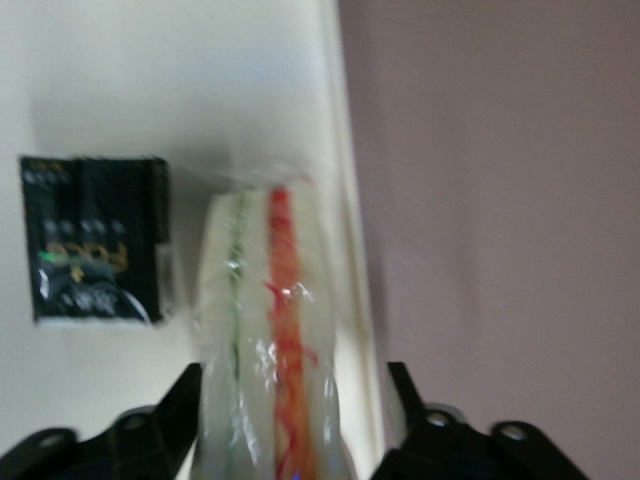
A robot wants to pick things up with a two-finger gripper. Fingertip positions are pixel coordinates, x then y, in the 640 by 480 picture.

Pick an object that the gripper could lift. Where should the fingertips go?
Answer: [[24, 247], [201, 232]]

